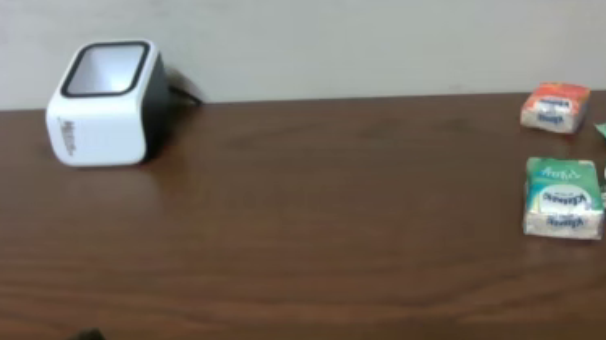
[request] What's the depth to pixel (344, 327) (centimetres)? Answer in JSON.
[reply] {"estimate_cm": 31.6}
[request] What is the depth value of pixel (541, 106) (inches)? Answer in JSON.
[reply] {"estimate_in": 19.6}
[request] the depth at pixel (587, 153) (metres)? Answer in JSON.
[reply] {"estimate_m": 0.460}
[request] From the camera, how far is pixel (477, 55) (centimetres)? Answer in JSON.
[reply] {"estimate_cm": 57.6}
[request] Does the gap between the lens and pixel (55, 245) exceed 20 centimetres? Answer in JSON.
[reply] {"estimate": true}
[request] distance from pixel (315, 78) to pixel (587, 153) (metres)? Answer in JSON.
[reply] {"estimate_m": 0.304}
